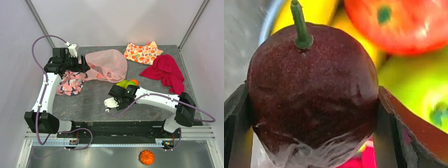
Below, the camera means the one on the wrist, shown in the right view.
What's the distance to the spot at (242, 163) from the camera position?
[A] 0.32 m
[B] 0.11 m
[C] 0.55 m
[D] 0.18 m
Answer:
[B]
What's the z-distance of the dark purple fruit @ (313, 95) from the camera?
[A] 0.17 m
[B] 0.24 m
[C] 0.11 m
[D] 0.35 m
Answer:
[C]
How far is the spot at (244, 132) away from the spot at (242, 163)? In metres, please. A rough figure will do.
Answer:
0.01 m
